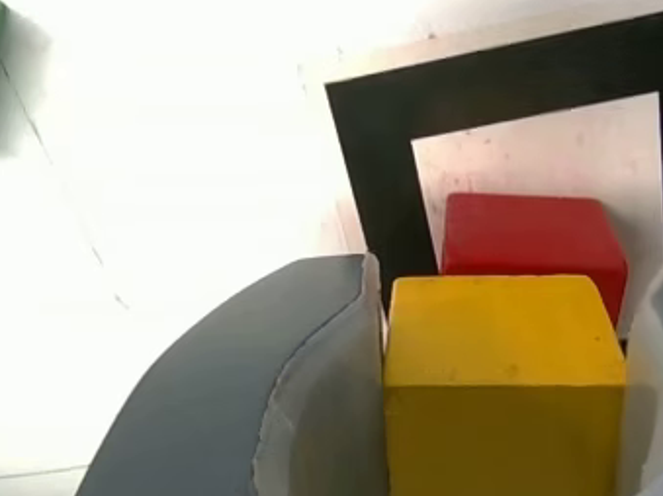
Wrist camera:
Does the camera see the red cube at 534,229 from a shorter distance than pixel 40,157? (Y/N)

Y.

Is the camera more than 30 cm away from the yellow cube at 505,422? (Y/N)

N.

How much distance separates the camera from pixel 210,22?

19.4 cm.

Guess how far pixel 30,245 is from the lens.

22.9 cm.

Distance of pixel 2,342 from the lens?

24.7 cm.

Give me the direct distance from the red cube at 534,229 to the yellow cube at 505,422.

7.8 cm.

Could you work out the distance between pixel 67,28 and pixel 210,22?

3.6 cm.

